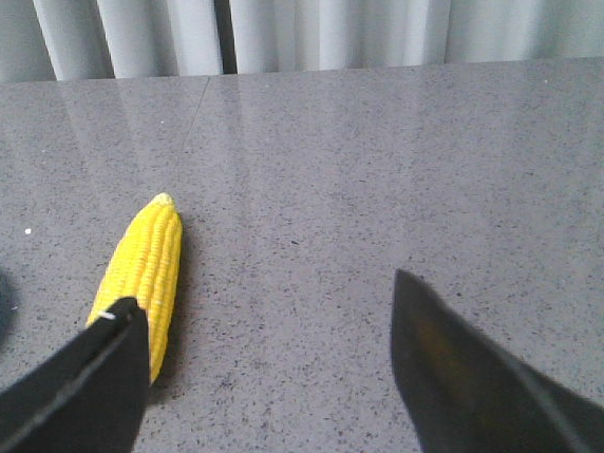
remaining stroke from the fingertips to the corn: 20 cm
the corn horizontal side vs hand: Left
